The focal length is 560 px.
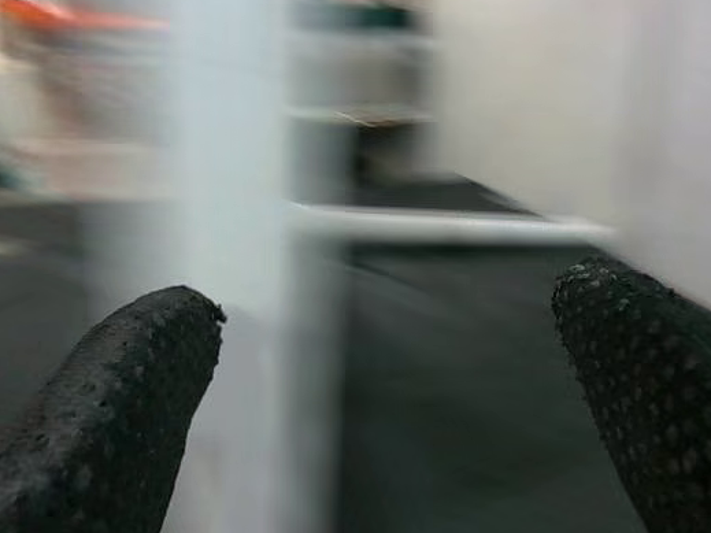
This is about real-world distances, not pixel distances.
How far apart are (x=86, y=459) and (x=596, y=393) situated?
0.07 m

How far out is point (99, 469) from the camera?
61 mm

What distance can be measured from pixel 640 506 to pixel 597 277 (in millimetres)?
34

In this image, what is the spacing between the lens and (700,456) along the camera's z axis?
0.212 ft

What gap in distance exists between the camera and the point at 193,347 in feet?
0.29

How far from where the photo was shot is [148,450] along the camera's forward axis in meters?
0.07

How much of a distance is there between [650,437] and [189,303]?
0.226ft

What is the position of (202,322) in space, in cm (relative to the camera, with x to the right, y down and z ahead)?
(-2.6, 0.9, 9.4)

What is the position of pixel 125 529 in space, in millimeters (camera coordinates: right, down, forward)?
(-27, 31, 66)

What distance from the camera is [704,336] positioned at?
7.1 centimetres

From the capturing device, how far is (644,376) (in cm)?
7.4

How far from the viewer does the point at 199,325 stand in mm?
92

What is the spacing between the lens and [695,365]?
68mm

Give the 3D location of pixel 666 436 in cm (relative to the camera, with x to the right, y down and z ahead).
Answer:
(3.8, 2.1, 7.0)

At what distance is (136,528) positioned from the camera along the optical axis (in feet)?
0.23
